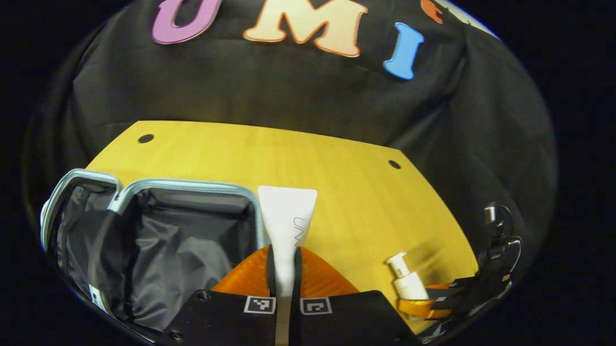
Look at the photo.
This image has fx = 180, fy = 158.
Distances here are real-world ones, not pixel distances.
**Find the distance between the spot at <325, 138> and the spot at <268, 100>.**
261 mm

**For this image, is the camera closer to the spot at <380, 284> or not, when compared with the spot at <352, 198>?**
Yes

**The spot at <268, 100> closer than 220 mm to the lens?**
No

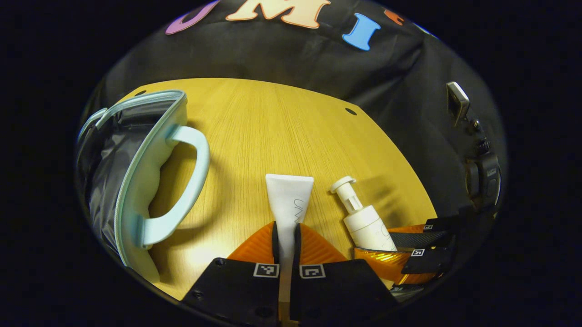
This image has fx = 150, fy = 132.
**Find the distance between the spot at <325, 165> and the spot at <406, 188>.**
261 mm

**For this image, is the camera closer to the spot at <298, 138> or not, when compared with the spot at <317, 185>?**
No

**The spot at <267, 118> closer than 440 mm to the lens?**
Yes

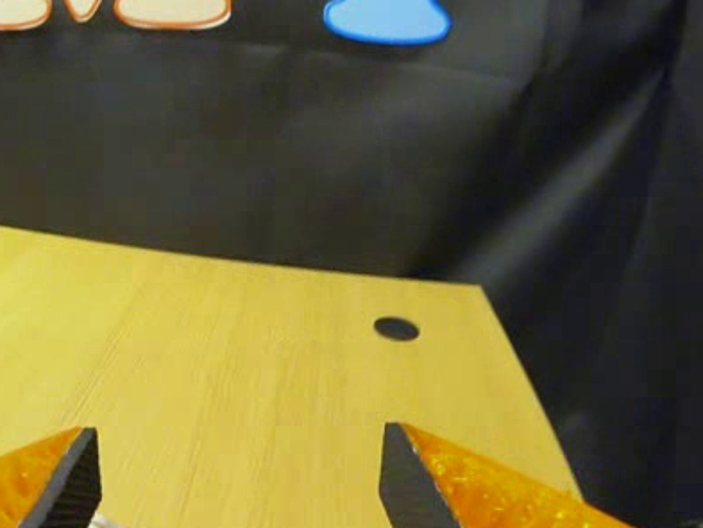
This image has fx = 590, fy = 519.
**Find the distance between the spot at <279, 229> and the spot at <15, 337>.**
419 mm

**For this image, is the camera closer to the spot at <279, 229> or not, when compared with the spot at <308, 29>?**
No

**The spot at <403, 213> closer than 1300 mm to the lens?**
Yes

